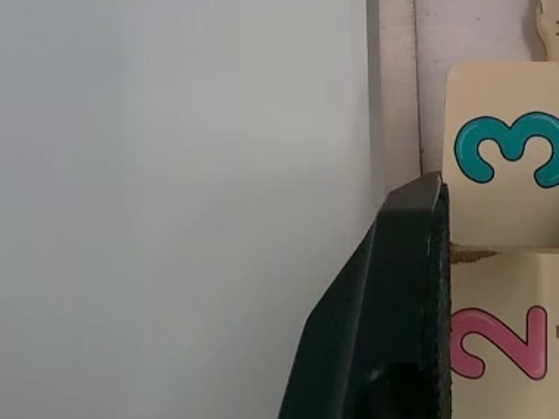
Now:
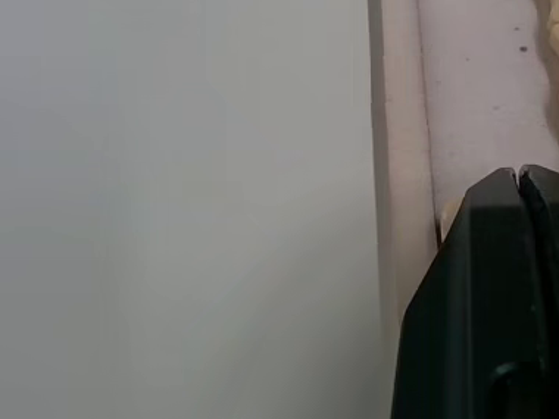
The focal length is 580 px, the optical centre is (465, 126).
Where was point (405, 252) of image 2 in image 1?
[392, 145]
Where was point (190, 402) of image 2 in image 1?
[222, 254]
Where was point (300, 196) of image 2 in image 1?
[305, 93]
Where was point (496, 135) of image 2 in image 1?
[476, 46]
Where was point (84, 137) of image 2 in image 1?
[116, 34]
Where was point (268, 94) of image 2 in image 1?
out of view
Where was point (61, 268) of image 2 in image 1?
[110, 147]
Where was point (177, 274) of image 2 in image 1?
[205, 155]
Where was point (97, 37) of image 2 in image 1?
out of view
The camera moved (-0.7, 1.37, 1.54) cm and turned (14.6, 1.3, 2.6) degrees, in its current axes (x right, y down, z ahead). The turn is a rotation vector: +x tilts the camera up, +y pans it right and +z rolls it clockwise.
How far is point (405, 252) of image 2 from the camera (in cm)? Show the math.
Match in image 1: (392, 145)
Lens distortion: small
With the camera's turn undone = (392, 145) rotated by (-14.6, -1.3, -2.6) degrees = (380, 302)
Shift in y = 302 - 252 = 50 px
Pixels from centre = 302 - 126 = 176 px
Depth = (focal length * move down - pixels from centre * move ahead) / shift = (580 * 1.37 - 176 * 1.54) / 50 = (794.6 - 271.04) / 50 = 523.56 / 50 = 10.5 cm
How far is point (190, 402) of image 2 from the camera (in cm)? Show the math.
Match in image 1: (222, 254)
Lens distortion: small
With the camera's turn undone = (222, 254) rotated by (-14.6, -1.3, -2.6) degrees = (191, 437)
Shift in y = 437 - 402 = 35 px
Pixels from centre = 437 - 126 = 311 px
Depth = (focal length * move down - pixels from centre * move ahead) / shift = (580 * 1.37 - 311 * 1.54) / 35 = (794.6 - 478.94) / 35 = 315.66 / 35 = 9.0 cm
